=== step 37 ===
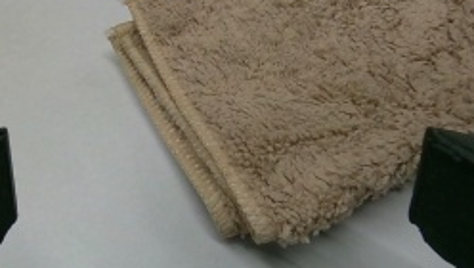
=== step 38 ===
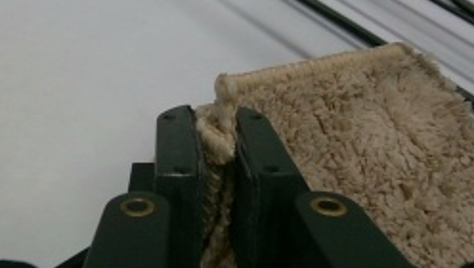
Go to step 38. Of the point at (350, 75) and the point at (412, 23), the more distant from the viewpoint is the point at (412, 23).
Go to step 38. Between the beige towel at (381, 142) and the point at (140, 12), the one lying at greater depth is the point at (140, 12).
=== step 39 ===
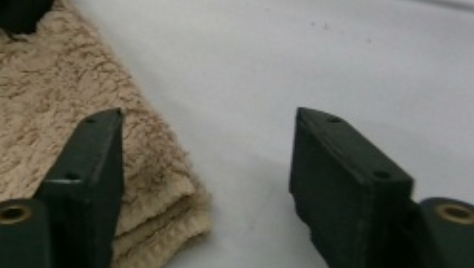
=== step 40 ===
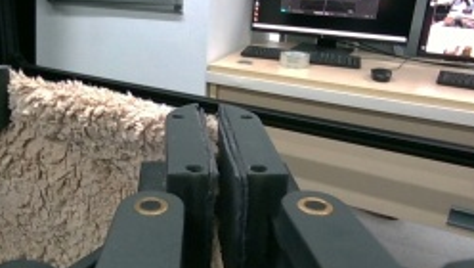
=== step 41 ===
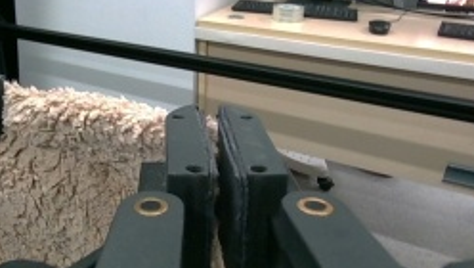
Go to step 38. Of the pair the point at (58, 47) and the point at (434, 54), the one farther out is the point at (434, 54).
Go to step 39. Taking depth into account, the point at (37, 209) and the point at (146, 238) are 3.7 centimeters apart.
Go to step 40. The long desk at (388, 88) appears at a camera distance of 132.8 centimeters.
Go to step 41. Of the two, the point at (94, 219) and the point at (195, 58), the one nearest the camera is the point at (94, 219).
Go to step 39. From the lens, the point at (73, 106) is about 11.3 centimeters away.
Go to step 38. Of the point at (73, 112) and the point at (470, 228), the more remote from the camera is the point at (73, 112).
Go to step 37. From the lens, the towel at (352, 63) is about 15.9 centimeters away.
